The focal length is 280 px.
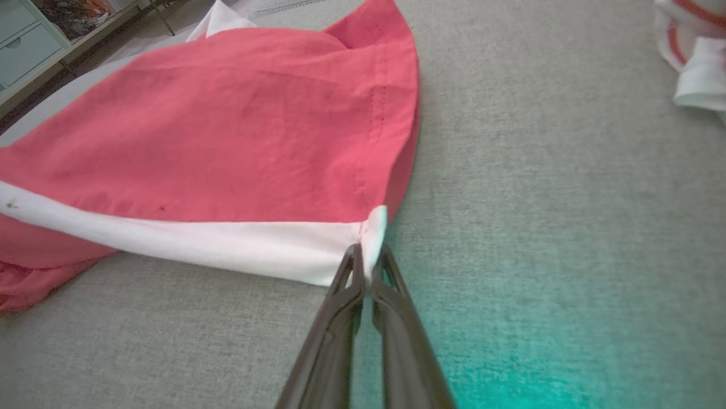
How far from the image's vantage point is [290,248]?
10.5 cm

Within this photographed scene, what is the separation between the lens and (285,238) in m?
0.108

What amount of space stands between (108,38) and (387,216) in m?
2.798

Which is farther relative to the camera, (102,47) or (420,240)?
(102,47)

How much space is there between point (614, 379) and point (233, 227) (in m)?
0.132

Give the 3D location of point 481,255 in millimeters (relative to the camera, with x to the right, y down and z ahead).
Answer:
(40, 17, 94)

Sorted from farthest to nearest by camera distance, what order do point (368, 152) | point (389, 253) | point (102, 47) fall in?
point (102, 47)
point (368, 152)
point (389, 253)

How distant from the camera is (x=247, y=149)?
11.9 cm

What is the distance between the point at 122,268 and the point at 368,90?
140 millimetres

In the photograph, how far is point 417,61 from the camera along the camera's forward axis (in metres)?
0.127

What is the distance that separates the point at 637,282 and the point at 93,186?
213 millimetres

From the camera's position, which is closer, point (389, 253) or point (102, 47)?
point (389, 253)

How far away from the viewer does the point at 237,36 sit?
0.441ft

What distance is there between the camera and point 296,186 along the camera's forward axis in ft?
0.379

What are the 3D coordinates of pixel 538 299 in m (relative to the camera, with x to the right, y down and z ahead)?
(0.053, 0.029, 0.084)

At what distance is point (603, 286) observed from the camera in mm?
82

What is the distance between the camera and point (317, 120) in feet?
0.391

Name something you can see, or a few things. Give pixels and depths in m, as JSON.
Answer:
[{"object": "garment", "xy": [227, 125], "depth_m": 0.119}]
